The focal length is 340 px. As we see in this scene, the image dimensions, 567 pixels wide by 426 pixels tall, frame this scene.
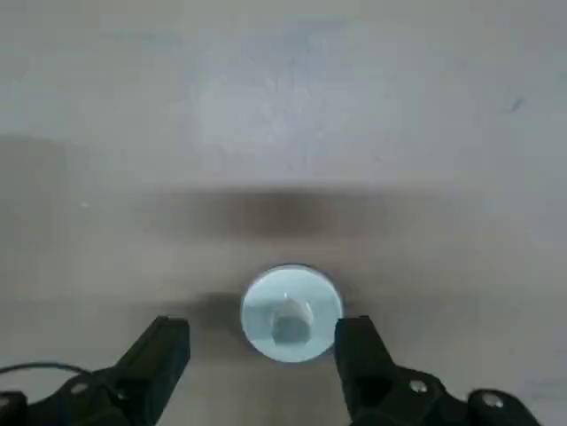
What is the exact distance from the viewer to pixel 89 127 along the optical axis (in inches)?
7.59

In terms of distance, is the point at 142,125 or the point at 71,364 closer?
the point at 142,125

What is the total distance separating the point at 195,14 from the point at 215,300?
6.37 inches

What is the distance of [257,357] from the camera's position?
21.4 cm

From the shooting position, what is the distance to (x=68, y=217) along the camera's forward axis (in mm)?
201

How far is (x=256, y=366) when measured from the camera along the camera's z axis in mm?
215

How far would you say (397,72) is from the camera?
0.616 feet

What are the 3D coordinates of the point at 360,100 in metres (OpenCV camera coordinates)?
(0.041, -0.064, 0.190)

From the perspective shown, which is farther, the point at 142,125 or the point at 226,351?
the point at 226,351

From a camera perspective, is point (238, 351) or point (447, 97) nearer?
point (447, 97)

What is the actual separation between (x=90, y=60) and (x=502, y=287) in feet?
0.893

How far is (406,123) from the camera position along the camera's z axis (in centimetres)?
19.2

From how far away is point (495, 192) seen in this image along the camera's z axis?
19.7 cm

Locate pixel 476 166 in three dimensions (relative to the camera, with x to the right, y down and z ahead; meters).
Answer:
(0.109, -0.029, 0.195)

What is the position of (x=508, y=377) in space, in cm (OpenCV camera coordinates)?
(14.1, 10.2, 21.5)

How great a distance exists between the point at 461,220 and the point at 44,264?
250mm

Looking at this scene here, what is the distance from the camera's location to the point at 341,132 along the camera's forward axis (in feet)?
0.633

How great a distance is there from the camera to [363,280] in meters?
0.206

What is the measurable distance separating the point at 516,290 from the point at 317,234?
4.99 inches

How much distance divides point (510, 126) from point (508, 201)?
0.043 m

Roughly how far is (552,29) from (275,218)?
0.182 metres
